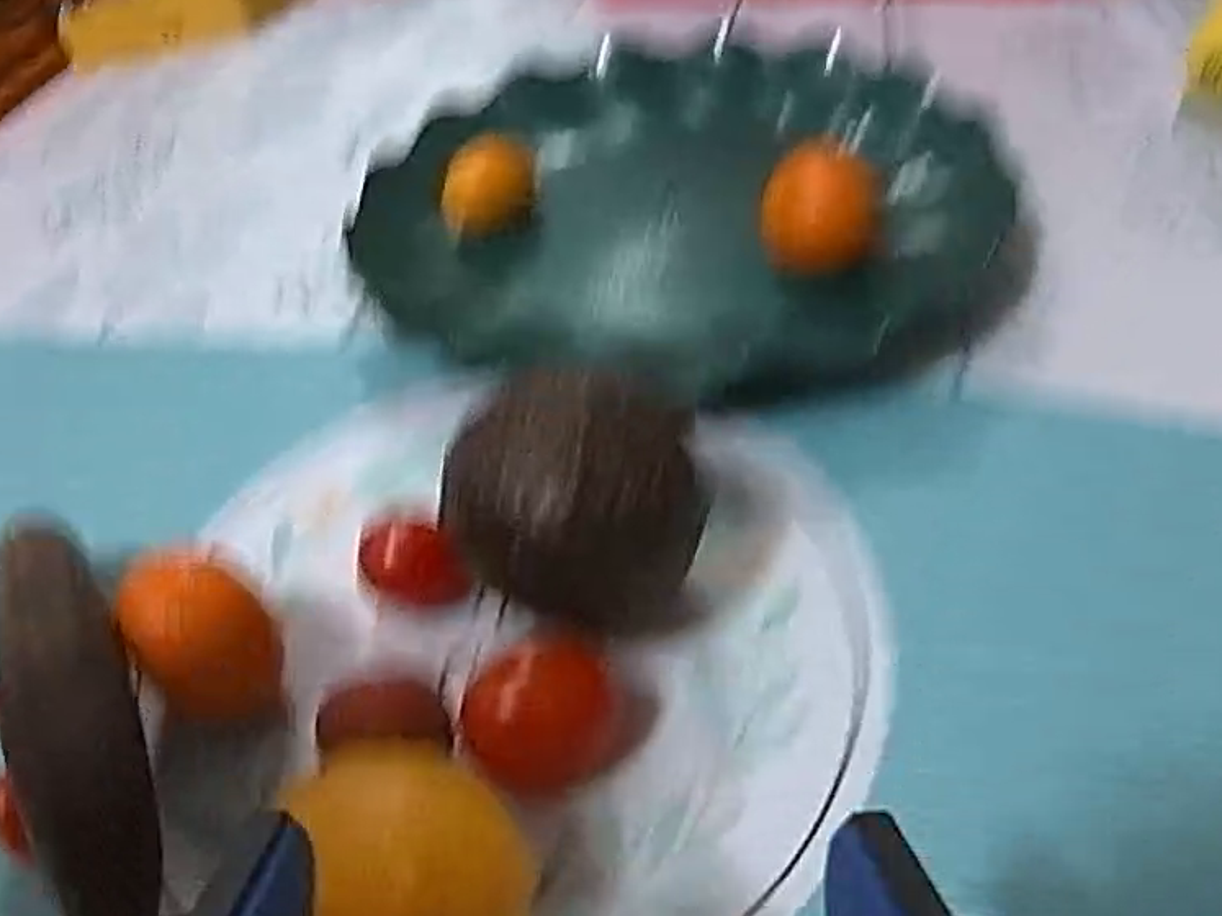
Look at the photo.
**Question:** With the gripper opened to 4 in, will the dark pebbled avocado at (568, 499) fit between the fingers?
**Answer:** yes

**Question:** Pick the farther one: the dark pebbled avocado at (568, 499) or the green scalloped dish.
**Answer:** The green scalloped dish is more distant.

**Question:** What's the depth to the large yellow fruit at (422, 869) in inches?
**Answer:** Somewhere near 6.5 in.

